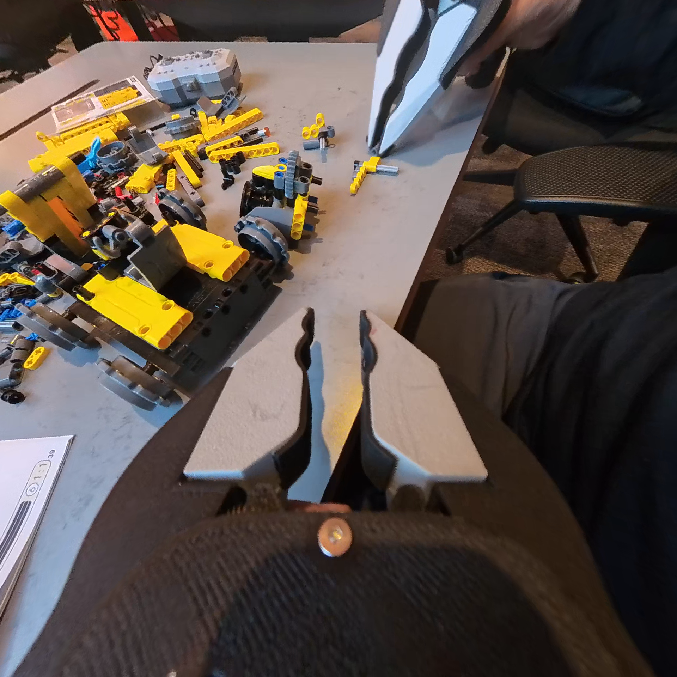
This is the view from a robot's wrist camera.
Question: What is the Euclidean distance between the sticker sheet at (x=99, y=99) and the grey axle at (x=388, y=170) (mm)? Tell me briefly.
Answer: Around 464 millimetres.

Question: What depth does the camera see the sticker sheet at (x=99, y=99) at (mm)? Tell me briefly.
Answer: Estimated at 407 millimetres.

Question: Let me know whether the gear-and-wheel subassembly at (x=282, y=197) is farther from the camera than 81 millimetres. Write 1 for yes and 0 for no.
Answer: 1

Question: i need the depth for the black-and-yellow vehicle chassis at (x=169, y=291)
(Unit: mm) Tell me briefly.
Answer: About 164 millimetres.

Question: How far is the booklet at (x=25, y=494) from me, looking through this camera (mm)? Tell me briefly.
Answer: Maybe 148 millimetres.

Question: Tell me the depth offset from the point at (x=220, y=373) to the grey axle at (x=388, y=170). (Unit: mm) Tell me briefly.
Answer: Around 151 millimetres deeper.

